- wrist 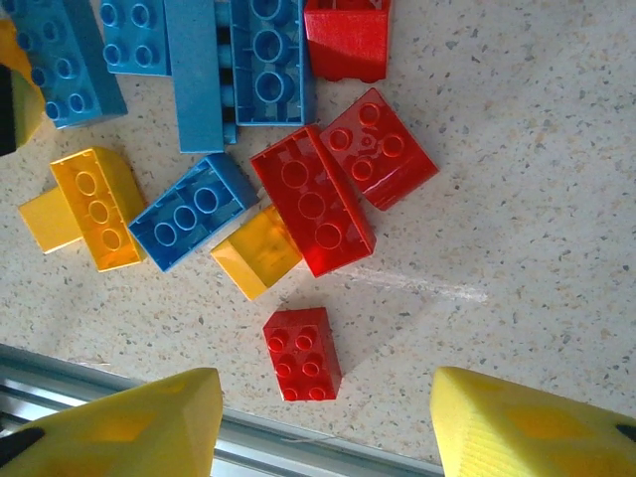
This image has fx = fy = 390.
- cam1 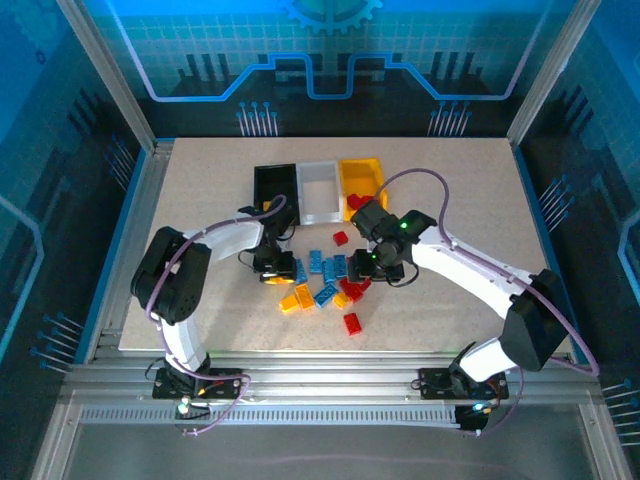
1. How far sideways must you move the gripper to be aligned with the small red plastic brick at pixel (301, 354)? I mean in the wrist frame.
left 0.5 inches
